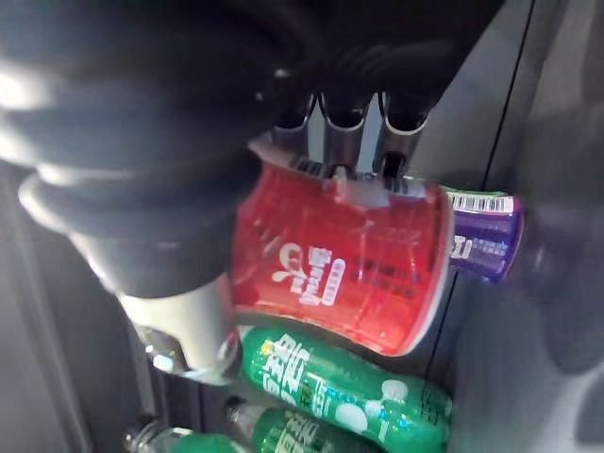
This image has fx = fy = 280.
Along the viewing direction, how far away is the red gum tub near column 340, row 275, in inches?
3.6 inches or so.
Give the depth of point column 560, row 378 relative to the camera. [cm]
Somewhere near 9.5 centimeters.
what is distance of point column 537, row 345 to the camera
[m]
Its depth is about 0.116 meters.
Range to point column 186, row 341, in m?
About 0.073 meters from the camera.
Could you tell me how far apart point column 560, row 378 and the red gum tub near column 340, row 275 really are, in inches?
They're about 3.3 inches apart.
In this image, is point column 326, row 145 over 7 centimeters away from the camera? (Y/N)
Y
